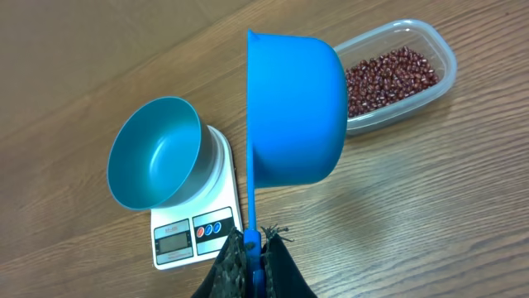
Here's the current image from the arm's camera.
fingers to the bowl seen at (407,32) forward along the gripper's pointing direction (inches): 11.5
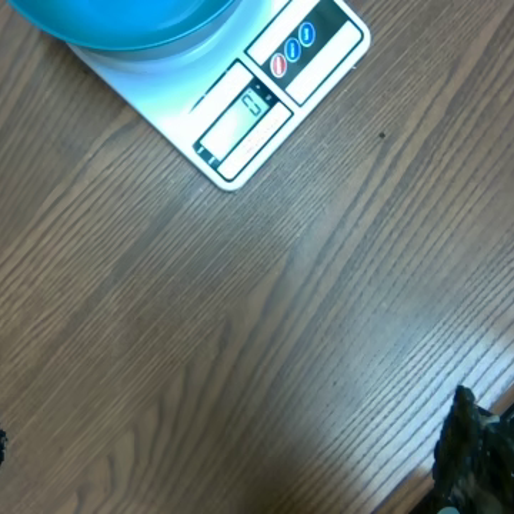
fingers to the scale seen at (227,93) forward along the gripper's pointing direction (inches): 10.7
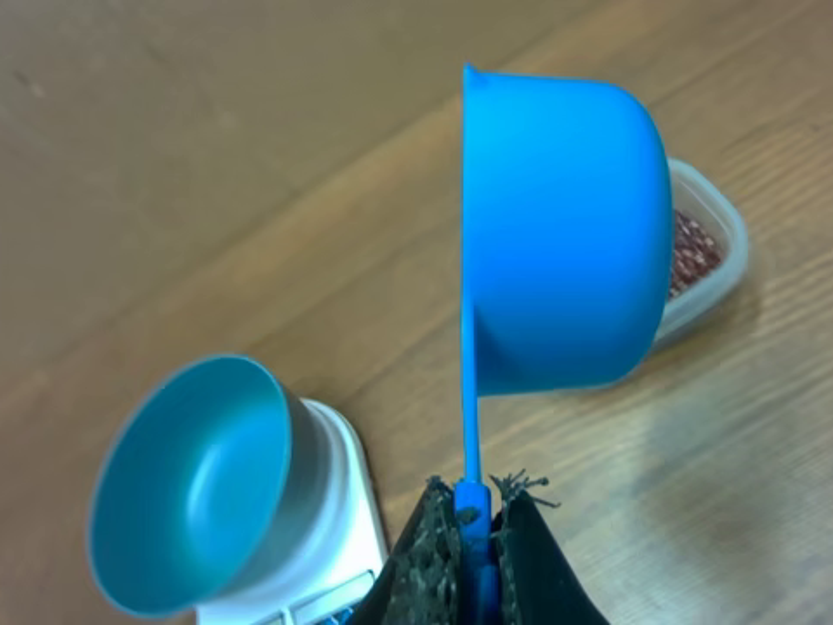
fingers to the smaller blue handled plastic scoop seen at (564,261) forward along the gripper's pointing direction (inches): 0.8
